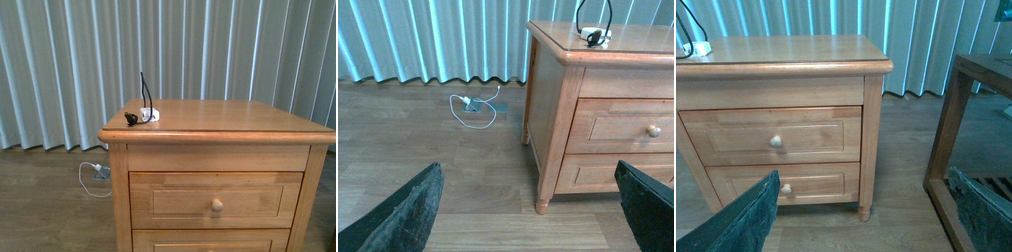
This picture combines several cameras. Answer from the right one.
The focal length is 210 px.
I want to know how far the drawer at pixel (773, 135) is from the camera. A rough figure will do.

About 46 centimetres from the camera.

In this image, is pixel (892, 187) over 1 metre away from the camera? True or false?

False.

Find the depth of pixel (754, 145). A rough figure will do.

Its depth is about 47 centimetres.

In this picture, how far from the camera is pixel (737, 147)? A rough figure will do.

It's 47 centimetres away.

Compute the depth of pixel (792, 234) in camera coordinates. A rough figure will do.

Somewhere near 61 centimetres.

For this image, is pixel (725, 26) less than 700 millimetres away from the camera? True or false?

False.

